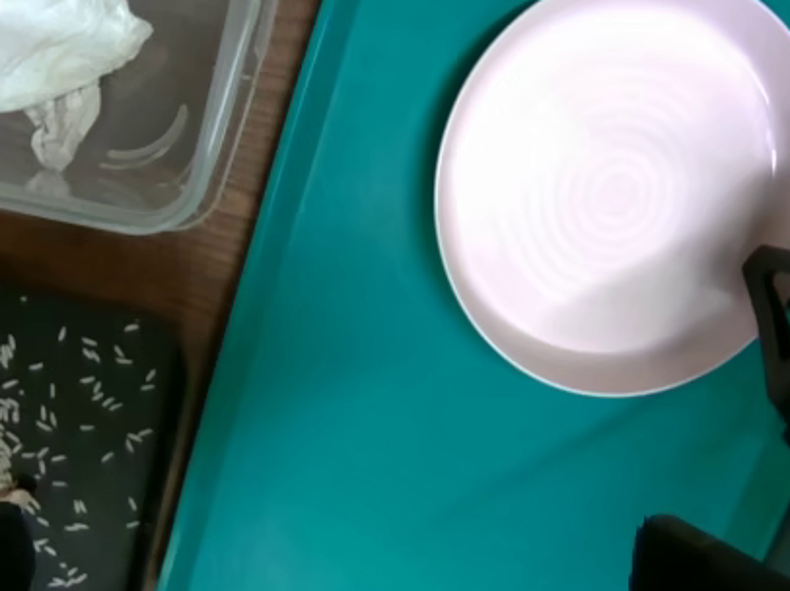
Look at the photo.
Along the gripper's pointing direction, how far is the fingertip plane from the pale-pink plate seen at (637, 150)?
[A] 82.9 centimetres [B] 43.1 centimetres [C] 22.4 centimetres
C
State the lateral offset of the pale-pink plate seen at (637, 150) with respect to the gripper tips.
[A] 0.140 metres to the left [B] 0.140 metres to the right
B
